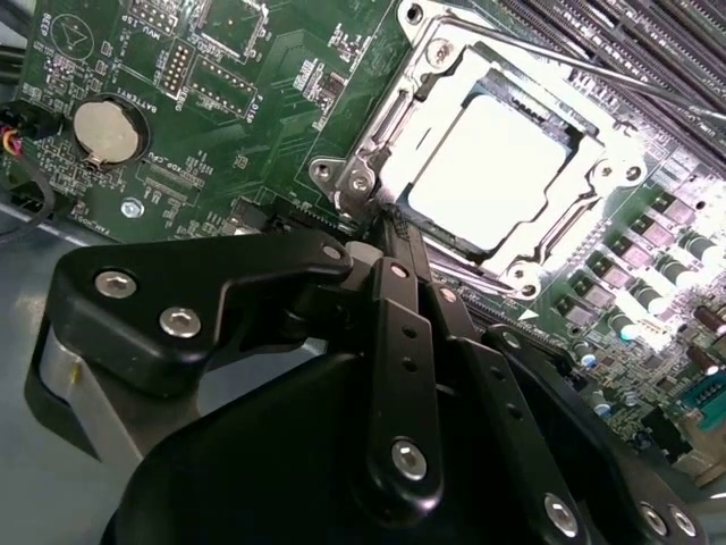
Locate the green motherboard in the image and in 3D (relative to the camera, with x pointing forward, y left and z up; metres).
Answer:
(251, 102), at (0.146, 0.036, 0.054)

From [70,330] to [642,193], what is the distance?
18.0cm

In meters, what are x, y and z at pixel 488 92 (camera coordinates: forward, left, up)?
(0.141, -0.040, 0.055)

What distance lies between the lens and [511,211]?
0.16 meters

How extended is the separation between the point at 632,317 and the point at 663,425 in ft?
0.21

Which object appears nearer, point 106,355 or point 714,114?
point 106,355

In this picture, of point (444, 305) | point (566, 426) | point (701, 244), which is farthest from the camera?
point (701, 244)

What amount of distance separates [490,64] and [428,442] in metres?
0.12

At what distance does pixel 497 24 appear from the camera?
5.33 inches

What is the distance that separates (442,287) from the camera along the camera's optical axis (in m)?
0.13

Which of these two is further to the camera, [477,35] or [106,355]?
[477,35]

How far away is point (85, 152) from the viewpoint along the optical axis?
14.7cm

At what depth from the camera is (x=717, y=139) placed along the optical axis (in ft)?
0.50

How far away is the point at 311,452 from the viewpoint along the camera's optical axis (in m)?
0.07

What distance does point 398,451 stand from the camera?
66mm

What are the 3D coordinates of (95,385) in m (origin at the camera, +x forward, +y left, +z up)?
(0.070, 0.042, -0.018)

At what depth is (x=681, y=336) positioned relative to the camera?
0.644 ft

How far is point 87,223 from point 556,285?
0.18 metres
